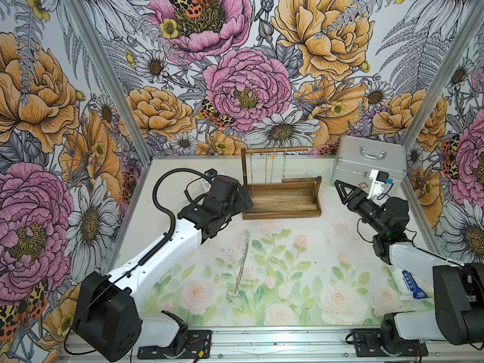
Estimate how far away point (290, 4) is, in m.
0.804
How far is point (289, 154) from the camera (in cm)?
128.6
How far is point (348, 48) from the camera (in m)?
0.906
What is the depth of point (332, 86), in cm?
100.8
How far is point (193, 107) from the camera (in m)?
1.074
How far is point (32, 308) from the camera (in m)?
0.650
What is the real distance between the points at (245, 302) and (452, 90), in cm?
101.4
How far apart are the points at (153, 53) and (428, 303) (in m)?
1.216
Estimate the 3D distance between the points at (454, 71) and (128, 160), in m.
1.290
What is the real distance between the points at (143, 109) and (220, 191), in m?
0.689
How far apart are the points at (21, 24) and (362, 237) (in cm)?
102.2
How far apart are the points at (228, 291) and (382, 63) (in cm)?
94.2
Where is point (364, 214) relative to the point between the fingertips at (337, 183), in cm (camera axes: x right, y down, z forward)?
5.3, 8.7, -8.3
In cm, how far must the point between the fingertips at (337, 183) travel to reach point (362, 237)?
17.8
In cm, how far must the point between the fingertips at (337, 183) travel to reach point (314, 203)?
23.8
